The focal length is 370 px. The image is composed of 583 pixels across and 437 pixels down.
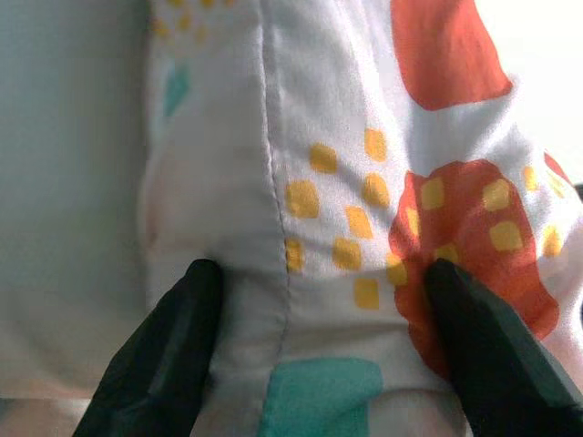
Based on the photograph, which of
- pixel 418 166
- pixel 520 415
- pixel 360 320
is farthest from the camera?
pixel 418 166

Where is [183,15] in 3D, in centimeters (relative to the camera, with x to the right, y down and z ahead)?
(-3.0, -5.5, 10.1)

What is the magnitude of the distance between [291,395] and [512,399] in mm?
43

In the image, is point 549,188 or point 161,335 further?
point 549,188

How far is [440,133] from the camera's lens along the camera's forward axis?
10.9cm

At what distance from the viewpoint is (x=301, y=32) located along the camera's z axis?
0.287 ft

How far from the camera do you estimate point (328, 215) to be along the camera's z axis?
87mm

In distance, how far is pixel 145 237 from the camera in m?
0.110

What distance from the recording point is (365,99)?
0.309ft

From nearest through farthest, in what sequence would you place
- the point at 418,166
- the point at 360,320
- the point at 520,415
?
the point at 520,415 < the point at 360,320 < the point at 418,166

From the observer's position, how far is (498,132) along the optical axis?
11.0 centimetres

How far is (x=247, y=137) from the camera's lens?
0.086 metres

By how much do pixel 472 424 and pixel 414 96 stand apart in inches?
3.35

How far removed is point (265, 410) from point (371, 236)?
46 millimetres

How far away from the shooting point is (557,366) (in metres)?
0.067

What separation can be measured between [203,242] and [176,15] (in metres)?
0.064

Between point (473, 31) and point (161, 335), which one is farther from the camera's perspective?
point (473, 31)

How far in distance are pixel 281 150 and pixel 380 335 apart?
49 mm

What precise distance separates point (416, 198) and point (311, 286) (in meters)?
0.041

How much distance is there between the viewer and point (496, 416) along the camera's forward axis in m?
0.072

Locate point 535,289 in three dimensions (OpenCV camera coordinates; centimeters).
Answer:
(6.7, 2.0, 10.2)

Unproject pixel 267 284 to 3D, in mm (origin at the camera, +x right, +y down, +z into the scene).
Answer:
(-6, 16, 88)

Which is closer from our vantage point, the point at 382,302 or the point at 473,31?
the point at 382,302
